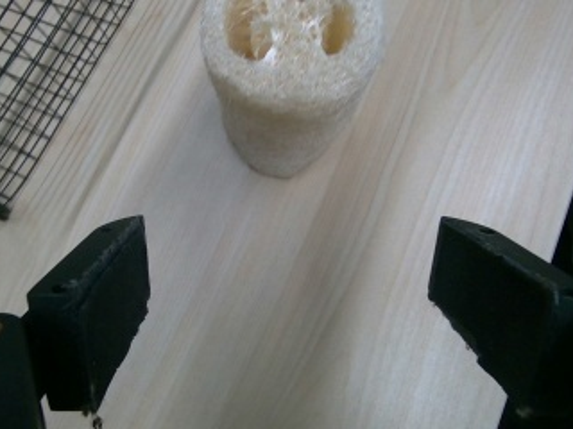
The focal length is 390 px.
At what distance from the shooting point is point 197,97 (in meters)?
0.209

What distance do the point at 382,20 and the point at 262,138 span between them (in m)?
0.059

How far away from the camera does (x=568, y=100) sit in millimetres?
201

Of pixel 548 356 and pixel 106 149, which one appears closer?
pixel 548 356

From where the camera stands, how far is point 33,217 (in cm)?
19.7

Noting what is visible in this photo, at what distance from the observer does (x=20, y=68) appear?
0.713ft

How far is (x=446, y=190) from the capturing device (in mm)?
194

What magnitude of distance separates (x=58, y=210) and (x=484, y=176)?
0.712 ft

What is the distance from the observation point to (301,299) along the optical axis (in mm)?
184

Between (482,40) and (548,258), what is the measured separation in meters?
0.115

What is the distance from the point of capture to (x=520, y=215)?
0.190 meters

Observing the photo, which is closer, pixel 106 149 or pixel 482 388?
pixel 482 388

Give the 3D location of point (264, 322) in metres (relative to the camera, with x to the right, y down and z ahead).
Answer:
(-0.011, 0.051, 0.183)

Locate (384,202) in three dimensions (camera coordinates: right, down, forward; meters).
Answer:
(0.047, -0.006, 0.193)

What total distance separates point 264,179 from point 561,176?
141 mm

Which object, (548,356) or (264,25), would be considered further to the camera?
(264,25)

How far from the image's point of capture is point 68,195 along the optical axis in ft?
0.654

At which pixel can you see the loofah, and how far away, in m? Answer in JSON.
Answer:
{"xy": [289, 72], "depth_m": 0.128}
